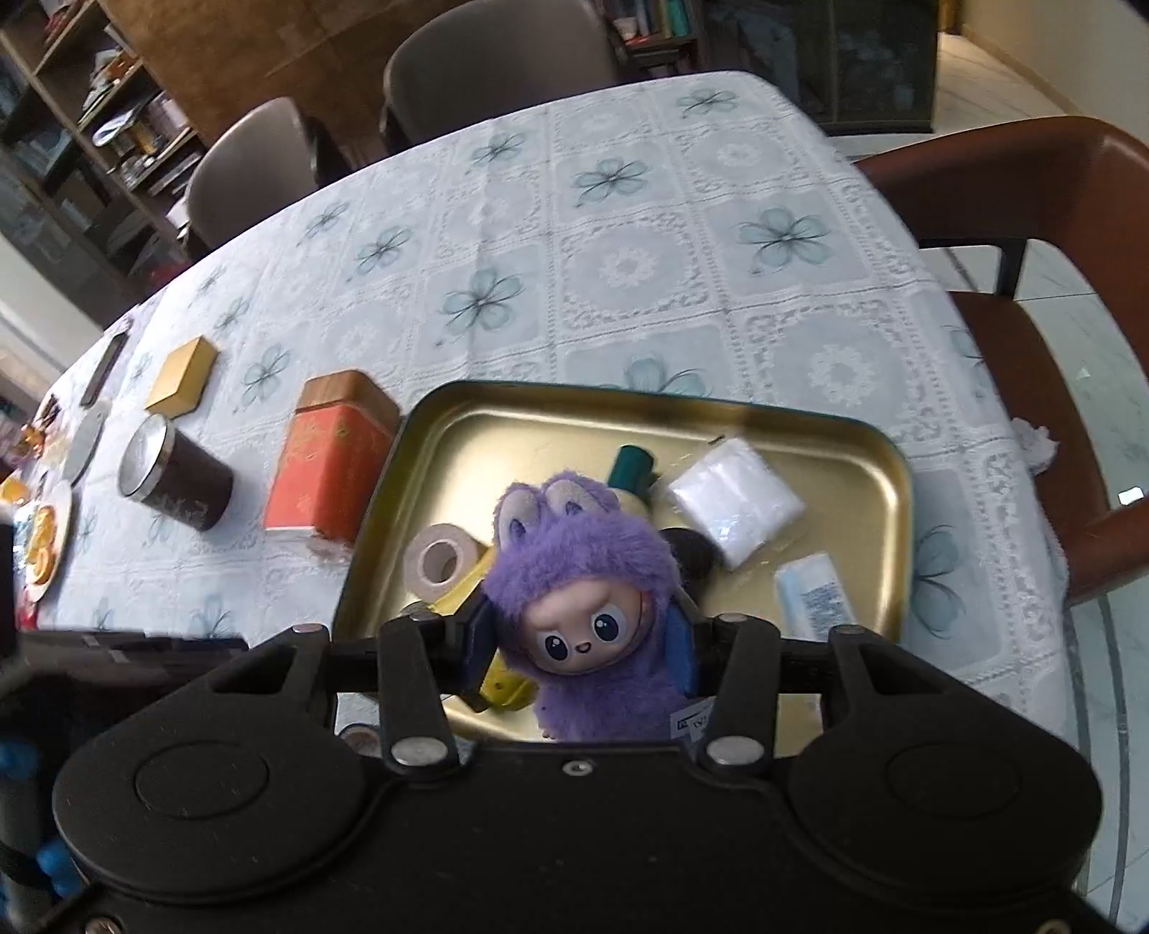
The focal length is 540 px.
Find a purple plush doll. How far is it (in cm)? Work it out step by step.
Position in the image: (584, 578)
Opposite edges: (502, 612), (668, 603)
Apparent size = √((668 - 502)² + (612 - 603)²) = 166 px
Actual size ≈ 3.8 cm
Distance = focal length · actual size / apparent size = 540 · 3.8 / 166 = 12.4 cm
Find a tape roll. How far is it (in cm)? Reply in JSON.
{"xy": [436, 559], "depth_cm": 30.0}
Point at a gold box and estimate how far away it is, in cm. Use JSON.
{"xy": [181, 381], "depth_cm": 47.4}
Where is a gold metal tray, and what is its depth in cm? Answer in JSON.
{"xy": [472, 439], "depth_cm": 35.1}
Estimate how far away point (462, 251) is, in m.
0.461
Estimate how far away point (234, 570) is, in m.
0.374
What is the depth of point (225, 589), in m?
0.368
